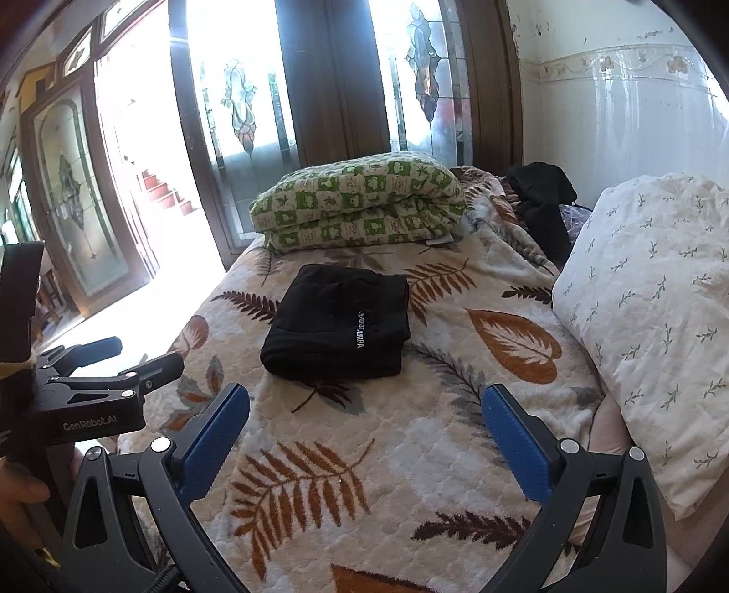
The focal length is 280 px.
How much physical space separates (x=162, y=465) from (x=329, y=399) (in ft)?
0.911

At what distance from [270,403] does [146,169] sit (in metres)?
4.564

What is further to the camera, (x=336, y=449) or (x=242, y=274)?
(x=242, y=274)

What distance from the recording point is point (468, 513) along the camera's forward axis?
7.63 inches

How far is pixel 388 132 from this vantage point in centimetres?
102.0

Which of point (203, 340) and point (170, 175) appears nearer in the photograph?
point (203, 340)

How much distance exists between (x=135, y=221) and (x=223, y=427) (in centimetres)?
226.0

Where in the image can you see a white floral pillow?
[652, 315]

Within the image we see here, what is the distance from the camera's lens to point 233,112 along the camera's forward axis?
3.353 feet

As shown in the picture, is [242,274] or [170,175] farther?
[170,175]

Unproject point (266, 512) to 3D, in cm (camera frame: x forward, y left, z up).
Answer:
(21.3, 9.6, -21.0)

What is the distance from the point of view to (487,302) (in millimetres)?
424

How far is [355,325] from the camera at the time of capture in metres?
0.371

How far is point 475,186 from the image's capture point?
2.256ft

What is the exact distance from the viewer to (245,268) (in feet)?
1.978

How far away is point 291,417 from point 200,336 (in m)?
0.252

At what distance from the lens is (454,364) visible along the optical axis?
33.7 cm

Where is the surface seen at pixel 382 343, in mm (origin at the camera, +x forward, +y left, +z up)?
(340, -25, -49)
